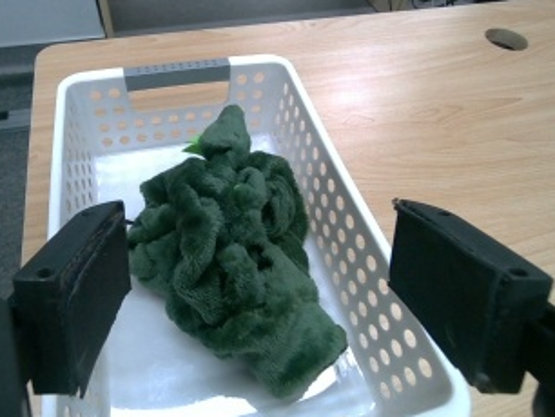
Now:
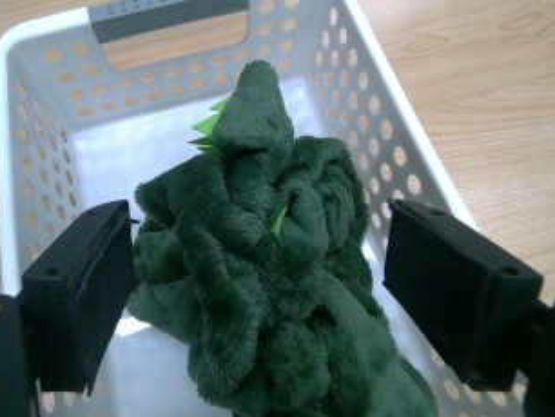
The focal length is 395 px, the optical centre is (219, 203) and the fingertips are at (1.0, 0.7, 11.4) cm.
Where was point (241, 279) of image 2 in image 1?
[208, 206]
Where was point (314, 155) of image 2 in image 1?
[265, 160]
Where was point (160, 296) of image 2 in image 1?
[151, 249]
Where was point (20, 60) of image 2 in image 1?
[73, 95]
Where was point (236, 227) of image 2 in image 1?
[208, 183]
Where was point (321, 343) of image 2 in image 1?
[262, 274]
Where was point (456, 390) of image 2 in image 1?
[365, 339]
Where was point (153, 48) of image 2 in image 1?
[162, 101]
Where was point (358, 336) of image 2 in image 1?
[288, 273]
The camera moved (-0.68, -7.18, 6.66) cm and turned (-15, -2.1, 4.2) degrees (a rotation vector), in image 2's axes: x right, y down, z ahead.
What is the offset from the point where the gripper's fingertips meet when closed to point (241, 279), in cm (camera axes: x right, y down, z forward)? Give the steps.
Same point in image 1: (208, 206)
Lens distortion: small
Corrected for the turn = (208, 206) rotated by (15, 2.1, -4.2) degrees = (219, 101)
Shift in y = 101 - 279 = -178 px
Pixels from centre = 101 - 203 = -102 px
Depth = (focal length * move down - pixels from centre * move ahead) / shift = (395 * (-7.18) - (-102) * 6.66) / (-178) = (-2836.1 - (-679.32)) / (-178) = -2156.78 / (-178) = 12.1 cm
Right of the camera = (x - centre x) * depth / focal length = (241 - 219) * 12.1 / 395 = 0.7 cm
Down from the camera = (y - centre y) * depth / focal length = (279 - 203) * 12.1 / 395 = 2.3 cm
From the fingertips = (right, down, depth) - fingertips = (0.7, 2.3, 12.1) - (1.0, 0.7, 11.4) = (-0.3, 1.6, 0.7) cm
Would closing now pinch that exact spot? maybe
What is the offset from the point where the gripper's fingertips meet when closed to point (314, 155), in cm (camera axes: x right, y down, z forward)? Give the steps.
Same point in image 1: (265, 160)
Lens distortion: small
Corrected for the turn = (265, 160) rotated by (15, 2.1, -4.2) degrees = (276, 45)
Shift in y = 45 - 155 = -110 px
Pixels from centre = 45 - 203 = -158 px
Depth = (focal length * move down - pixels from centre * move ahead) / shift = (395 * (-7.18) - (-158) * 6.66) / (-110) = (-2836.1 - (-1052.28)) / (-110) = -1783.82 / (-110) = 16.2 cm
Right of the camera = (x - centre x) * depth / focal length = (314 - 219) * 16.2 / 395 = 3.9 cm
Down from the camera = (y - centre y) * depth / focal length = (155 - 203) * 16.2 / 395 = -2.0 cm
From the fingertips = (right, down, depth) - fingertips = (3.9, -2.0, 16.2) - (1.0, 0.7, 11.4) = (2.9, -2.7, 4.8) cm
Would closing now pinch that exact spot? no
